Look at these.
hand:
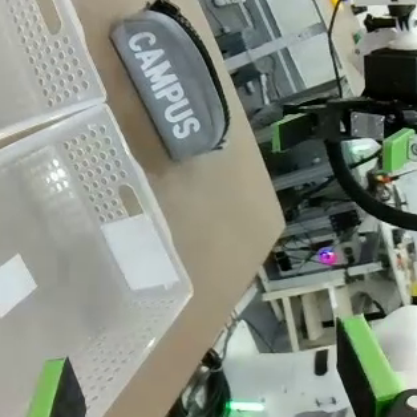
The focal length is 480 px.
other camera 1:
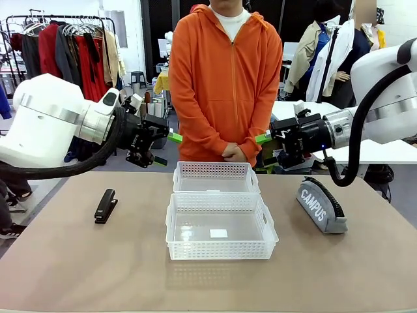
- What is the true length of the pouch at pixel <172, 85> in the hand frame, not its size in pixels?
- 20.8 centimeters
